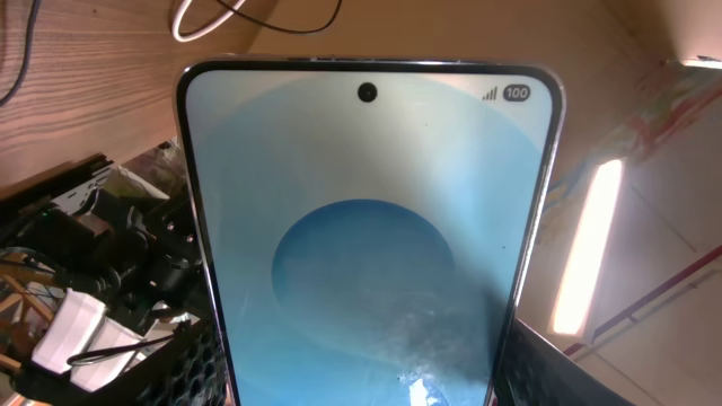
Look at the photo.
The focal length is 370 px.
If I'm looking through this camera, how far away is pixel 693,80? 83.2 inches.
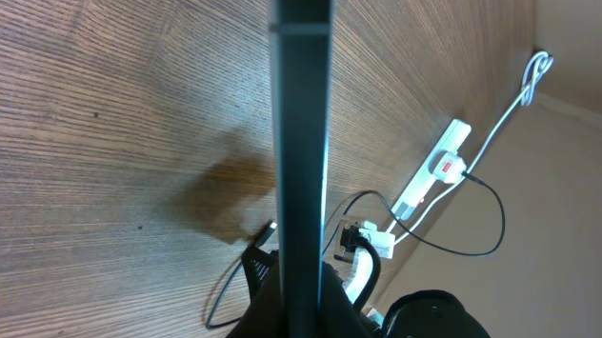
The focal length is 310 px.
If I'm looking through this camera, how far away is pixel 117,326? 10.5 inches.
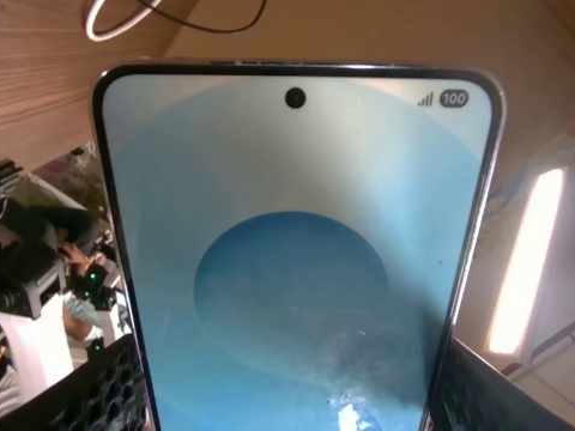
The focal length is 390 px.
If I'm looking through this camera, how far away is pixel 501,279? 85.6 inches.
